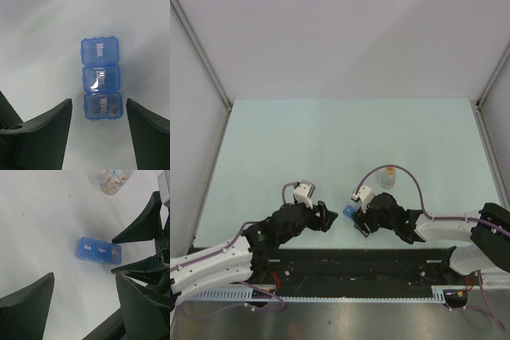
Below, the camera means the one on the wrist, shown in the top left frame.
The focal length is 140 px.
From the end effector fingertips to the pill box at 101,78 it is 2.5 centimetres.
